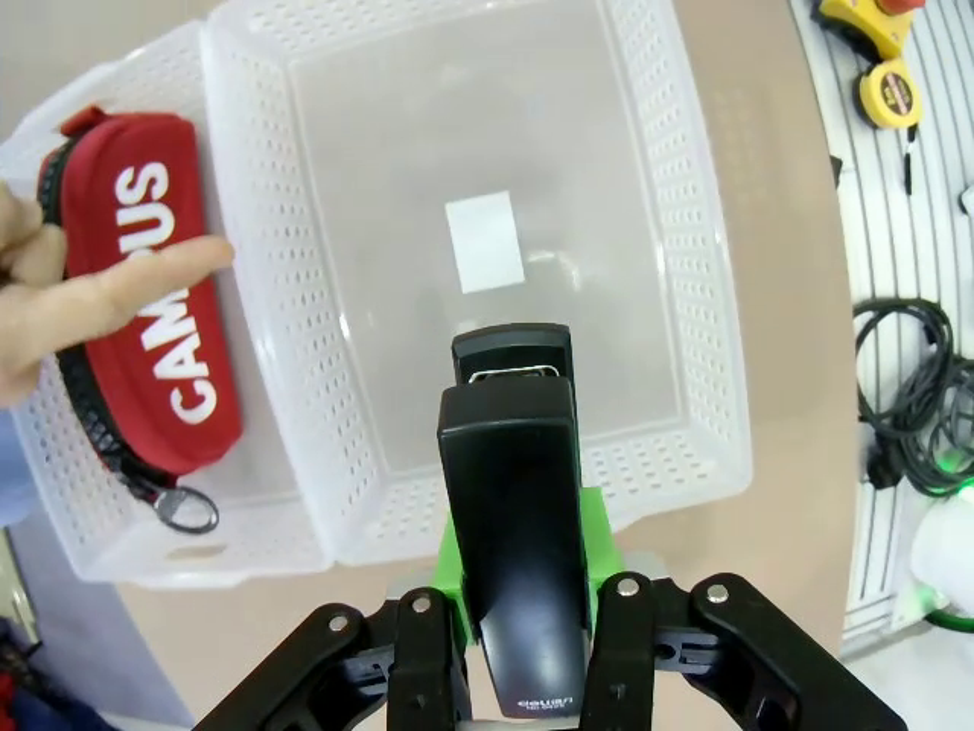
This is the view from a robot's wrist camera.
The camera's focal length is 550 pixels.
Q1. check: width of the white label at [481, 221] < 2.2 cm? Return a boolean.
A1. false

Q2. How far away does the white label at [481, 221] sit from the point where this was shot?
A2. 29.5 cm

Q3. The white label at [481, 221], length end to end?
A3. 5.1 cm

